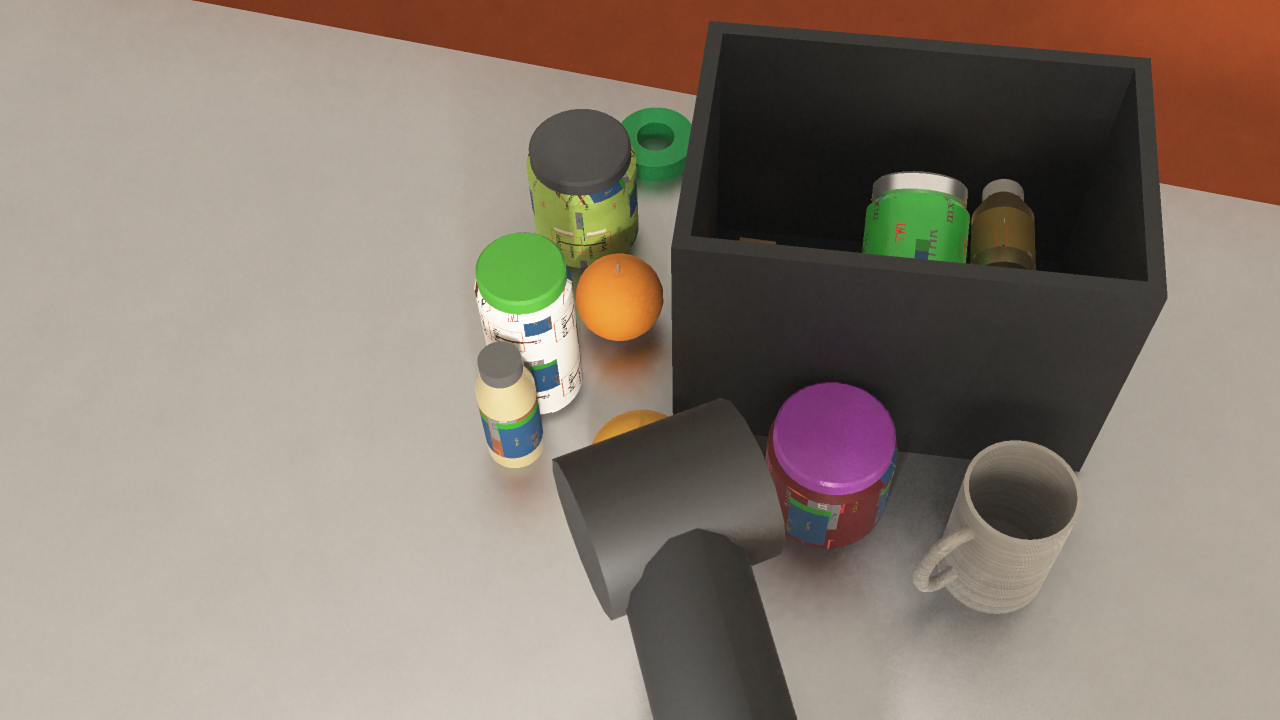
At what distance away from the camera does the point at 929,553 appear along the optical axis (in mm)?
891

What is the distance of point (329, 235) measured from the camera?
115.3 centimetres

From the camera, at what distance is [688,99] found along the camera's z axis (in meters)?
1.23

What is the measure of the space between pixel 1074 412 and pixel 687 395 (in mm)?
269

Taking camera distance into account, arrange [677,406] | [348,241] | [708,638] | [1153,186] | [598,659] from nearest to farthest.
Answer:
1. [708,638]
2. [1153,186]
3. [598,659]
4. [677,406]
5. [348,241]

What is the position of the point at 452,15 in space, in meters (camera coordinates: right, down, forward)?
(-0.224, -0.412, 1.663)

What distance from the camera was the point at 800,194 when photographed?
1093mm

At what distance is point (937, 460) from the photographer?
1.02m

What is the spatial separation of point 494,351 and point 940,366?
301 millimetres

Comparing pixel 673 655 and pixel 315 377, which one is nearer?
pixel 673 655

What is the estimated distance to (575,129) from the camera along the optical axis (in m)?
1.07

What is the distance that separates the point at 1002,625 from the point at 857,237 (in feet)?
1.11

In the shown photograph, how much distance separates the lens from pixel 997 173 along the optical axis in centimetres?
104.0

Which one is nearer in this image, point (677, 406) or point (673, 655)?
point (673, 655)

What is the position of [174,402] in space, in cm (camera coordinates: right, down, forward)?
(-35.8, 3.3, 106.9)

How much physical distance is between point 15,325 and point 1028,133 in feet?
2.62

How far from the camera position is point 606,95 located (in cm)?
123.1
